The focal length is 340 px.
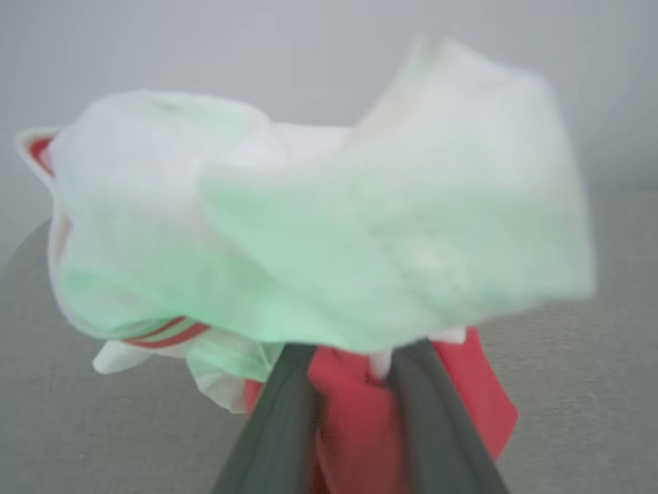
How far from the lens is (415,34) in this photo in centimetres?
34.6

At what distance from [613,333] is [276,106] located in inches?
16.01

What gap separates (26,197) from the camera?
1.739 ft

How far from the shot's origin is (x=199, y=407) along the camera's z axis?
216mm

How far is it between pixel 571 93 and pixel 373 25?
26.0cm

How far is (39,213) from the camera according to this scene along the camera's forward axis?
0.557 metres

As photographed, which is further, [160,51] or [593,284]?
[160,51]

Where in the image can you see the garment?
(336,226)

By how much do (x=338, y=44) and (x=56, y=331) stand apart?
36.0cm

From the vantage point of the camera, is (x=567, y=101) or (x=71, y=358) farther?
(x=567, y=101)

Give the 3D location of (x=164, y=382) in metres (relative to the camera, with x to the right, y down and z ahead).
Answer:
(-0.109, 0.090, 0.228)

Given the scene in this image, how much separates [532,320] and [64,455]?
0.329 metres

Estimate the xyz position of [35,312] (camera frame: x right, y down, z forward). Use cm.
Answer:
(-22.8, 5.1, 27.4)

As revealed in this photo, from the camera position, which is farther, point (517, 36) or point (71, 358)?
point (517, 36)

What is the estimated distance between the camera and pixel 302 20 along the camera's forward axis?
0.340m

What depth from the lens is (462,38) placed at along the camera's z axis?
0.346 metres

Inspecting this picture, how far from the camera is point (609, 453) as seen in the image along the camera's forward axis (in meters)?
0.185

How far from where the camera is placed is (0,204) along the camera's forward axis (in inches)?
21.49
